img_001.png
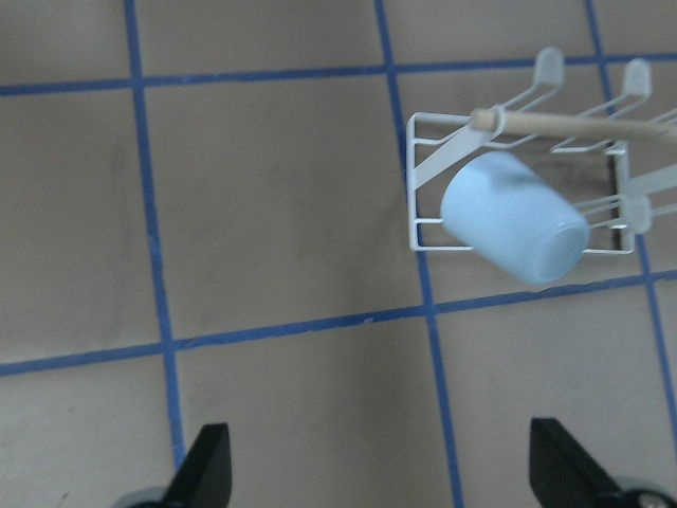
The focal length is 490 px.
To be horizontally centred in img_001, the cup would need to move left.
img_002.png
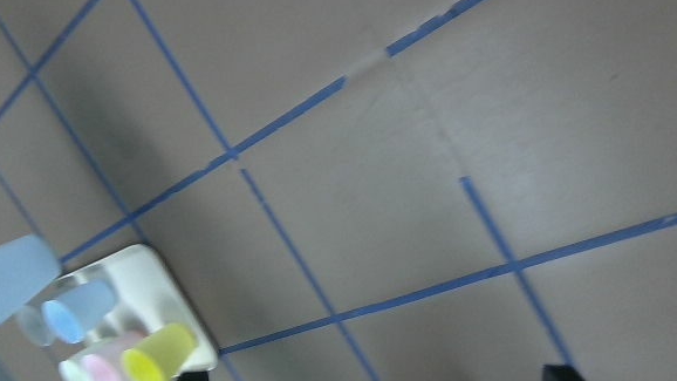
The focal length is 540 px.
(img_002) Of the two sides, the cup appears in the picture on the left.
